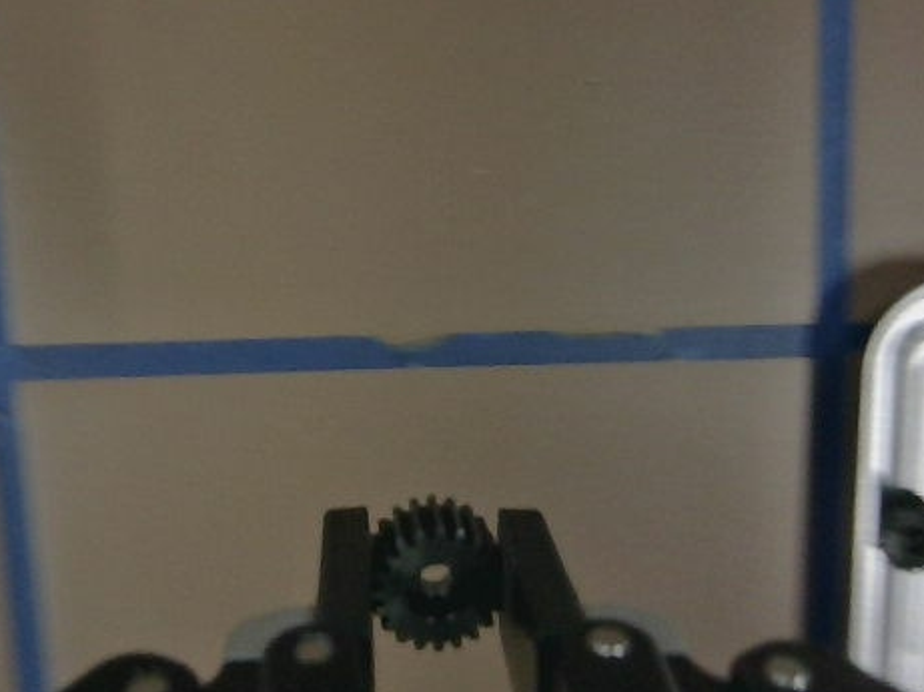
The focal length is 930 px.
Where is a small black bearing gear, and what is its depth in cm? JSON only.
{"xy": [433, 550], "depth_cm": 14.5}
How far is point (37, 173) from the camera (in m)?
0.251
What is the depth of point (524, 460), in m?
0.273
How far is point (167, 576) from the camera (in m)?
0.271
